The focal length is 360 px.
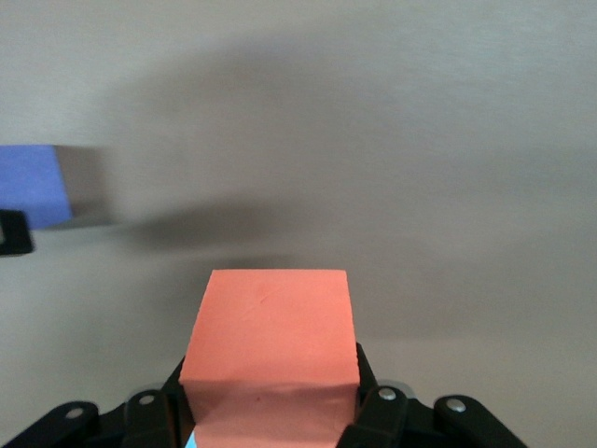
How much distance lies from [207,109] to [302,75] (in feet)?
0.22

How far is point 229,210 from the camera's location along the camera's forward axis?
0.26 m

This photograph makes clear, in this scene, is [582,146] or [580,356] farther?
[580,356]

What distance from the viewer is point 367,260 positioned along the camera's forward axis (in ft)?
0.87

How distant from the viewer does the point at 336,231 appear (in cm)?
26.0

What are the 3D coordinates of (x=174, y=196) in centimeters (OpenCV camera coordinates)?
(-9.1, -2.1, 26.2)

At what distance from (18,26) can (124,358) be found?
0.26 meters

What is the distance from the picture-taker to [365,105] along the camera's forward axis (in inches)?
9.30

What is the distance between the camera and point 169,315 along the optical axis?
0.29m

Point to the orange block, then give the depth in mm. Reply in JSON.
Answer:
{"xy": [271, 337], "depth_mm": 136}

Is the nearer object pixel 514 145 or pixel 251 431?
pixel 251 431

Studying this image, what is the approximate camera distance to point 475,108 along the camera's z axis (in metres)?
0.23

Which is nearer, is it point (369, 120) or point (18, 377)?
point (369, 120)

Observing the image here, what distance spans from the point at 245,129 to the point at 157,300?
15.1cm

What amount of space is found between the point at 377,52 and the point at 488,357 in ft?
0.78

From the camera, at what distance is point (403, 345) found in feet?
0.92

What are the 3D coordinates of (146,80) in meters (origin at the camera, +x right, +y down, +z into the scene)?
(-0.104, -0.098, 0.242)

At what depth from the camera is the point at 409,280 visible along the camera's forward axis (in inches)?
10.45
